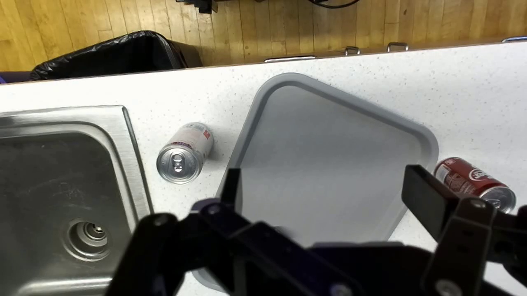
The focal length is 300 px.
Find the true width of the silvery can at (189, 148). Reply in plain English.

Around 5.3 centimetres, I'd say.

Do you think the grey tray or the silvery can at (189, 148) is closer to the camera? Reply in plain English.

The silvery can, by the look of it.

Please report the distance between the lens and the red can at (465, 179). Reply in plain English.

I'd say 42.9 centimetres.

